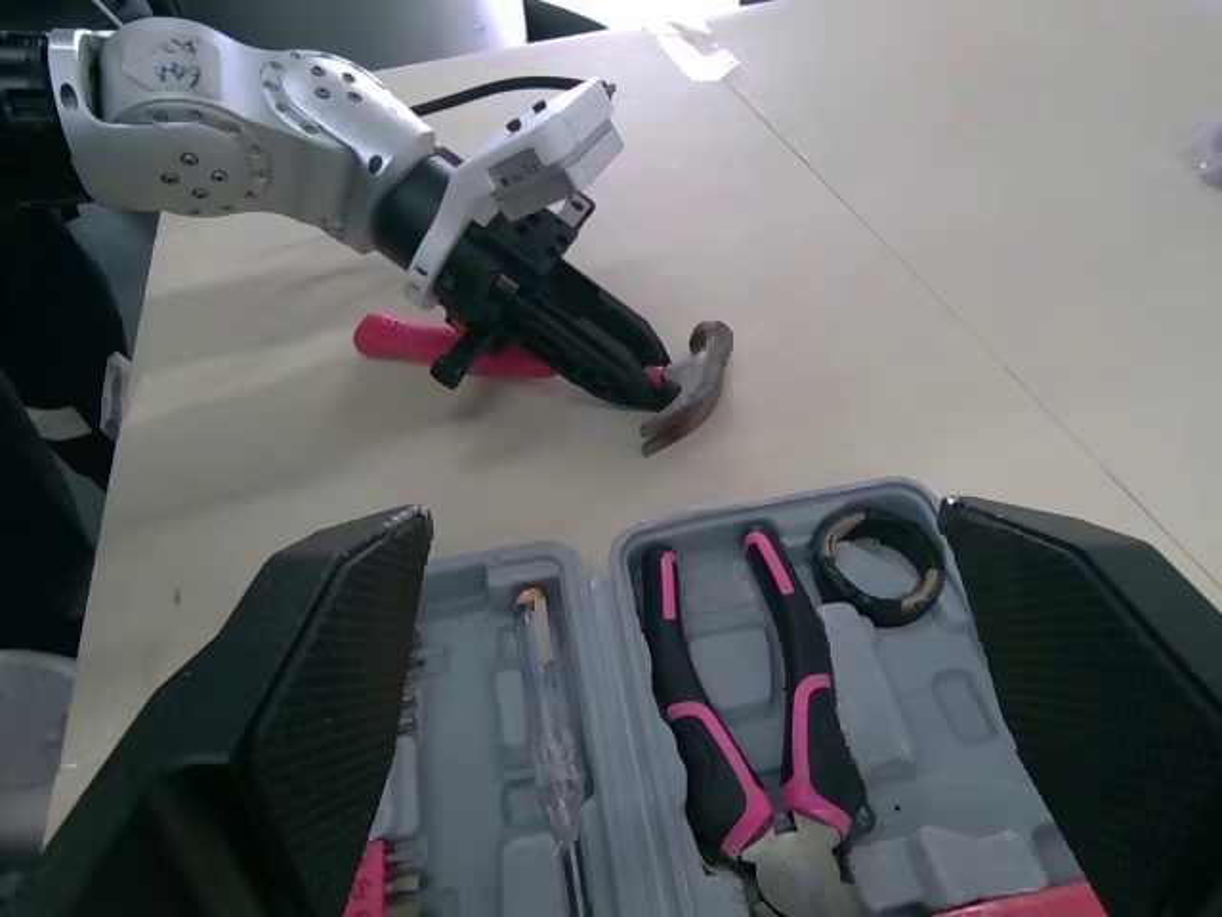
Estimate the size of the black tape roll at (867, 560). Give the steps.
Physical span ~ 4.5 cm
Edges: (814, 537), (938, 592)
Apparent span = sqrt((938 - 814)**2 + (592 - 537)**2) = 136 px
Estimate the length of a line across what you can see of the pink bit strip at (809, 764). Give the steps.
Physical span ~ 3.9 cm
Edges: (798, 685), (818, 821)
Apparent span = sqrt((818 - 798)**2 + (821 - 685)**2) = 137 px
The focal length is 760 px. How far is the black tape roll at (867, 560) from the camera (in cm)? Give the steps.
Depth = focal length * physical span / apparent span = 760 * 4.5 / 136 = 25.1 cm
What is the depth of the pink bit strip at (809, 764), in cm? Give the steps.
Depth = focal length * physical span / apparent span = 760 * 3.9 / 137 = 21.6 cm
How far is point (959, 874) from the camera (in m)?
0.20
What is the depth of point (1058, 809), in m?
0.08
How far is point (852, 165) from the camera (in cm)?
47.9
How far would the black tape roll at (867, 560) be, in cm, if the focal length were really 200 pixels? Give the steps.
Depth = focal length * physical span / apparent span = 200 * 4.5 / 136 = 6.6 cm
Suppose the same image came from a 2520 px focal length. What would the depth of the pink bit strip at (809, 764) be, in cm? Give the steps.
Depth = focal length * physical span / apparent span = 2520 * 3.9 / 137 = 71.7 cm
